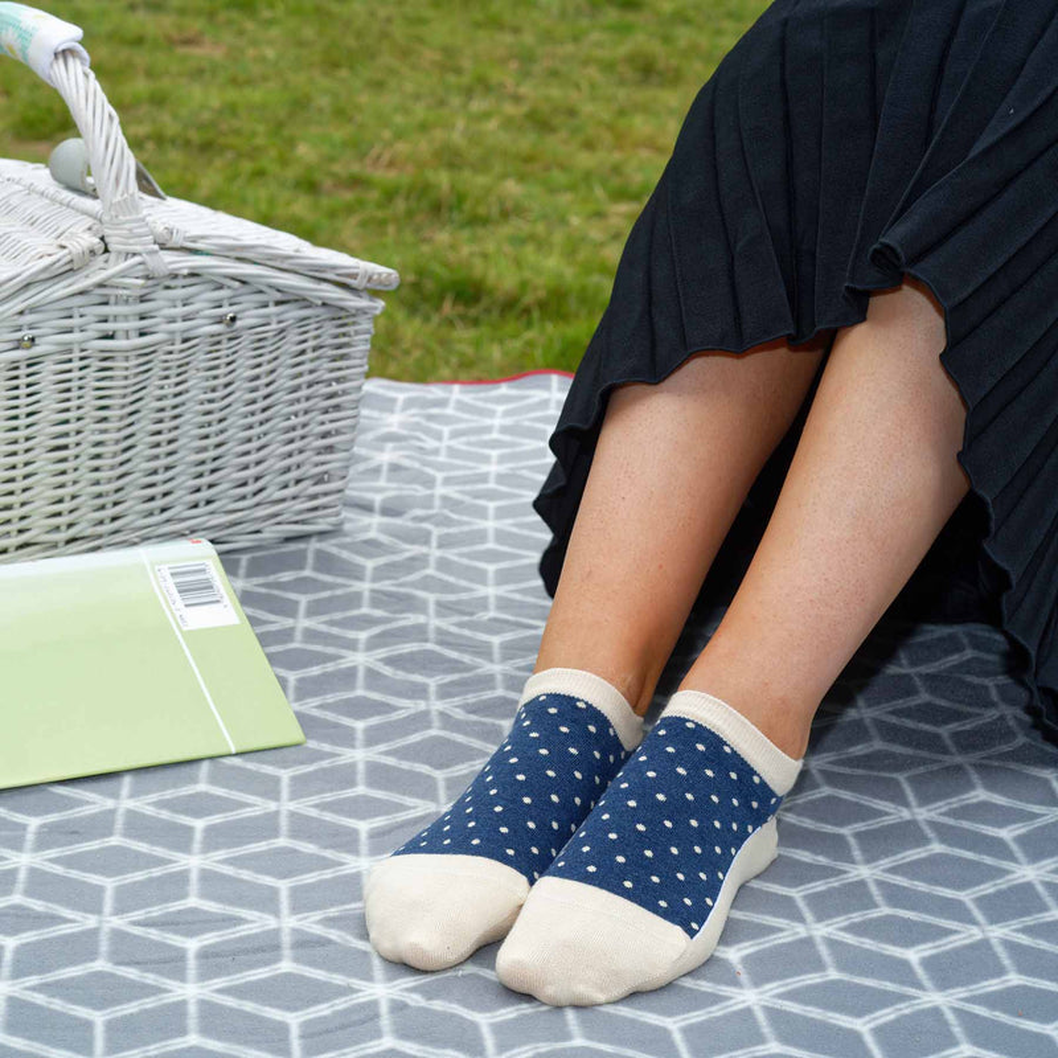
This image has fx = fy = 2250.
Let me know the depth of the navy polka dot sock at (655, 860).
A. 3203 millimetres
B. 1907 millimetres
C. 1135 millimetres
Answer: C
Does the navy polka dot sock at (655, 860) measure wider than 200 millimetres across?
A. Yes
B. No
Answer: B
